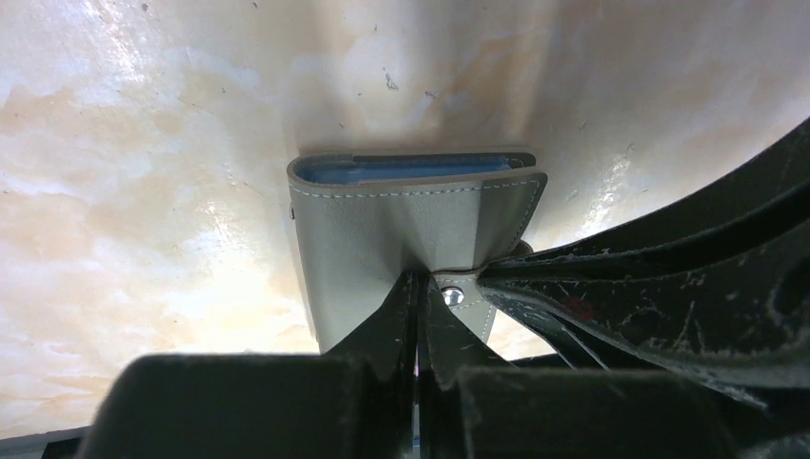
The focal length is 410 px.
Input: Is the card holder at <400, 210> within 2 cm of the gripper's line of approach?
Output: no
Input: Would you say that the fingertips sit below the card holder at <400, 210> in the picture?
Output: yes
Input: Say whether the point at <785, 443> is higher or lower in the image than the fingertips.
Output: lower
